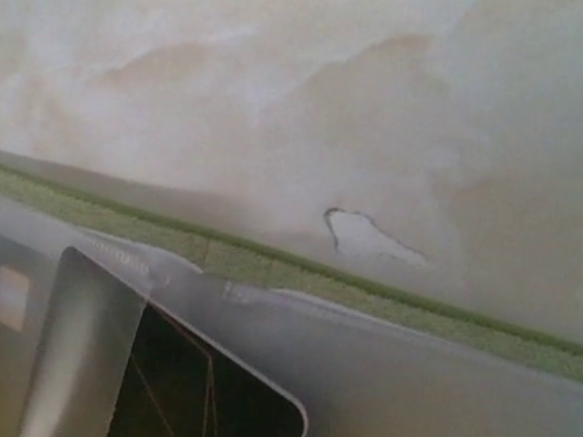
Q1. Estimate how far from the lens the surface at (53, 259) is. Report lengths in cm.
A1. 11.4 cm or so.

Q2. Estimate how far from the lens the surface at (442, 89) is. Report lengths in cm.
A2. 10.0 cm or so.

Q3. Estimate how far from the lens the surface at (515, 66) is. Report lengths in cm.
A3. 9.7 cm or so.

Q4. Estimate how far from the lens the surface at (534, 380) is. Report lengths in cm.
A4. 9.5 cm or so.

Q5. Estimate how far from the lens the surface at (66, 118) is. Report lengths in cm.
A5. 12.3 cm or so.

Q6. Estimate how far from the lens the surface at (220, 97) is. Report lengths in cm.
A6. 11.2 cm or so.

